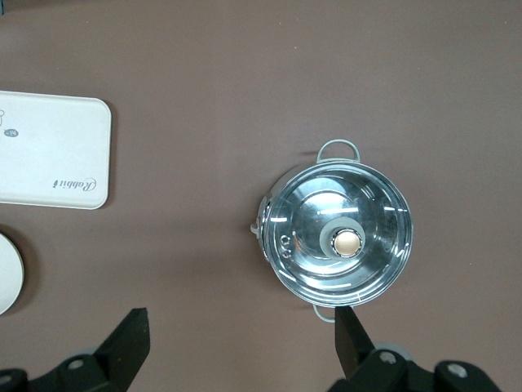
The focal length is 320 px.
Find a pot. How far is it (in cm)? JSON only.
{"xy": [332, 228], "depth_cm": 46.8}
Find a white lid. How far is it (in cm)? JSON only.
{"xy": [11, 267], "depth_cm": 62.6}
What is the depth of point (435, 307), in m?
0.653
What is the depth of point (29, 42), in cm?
61.3
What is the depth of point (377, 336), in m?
0.658
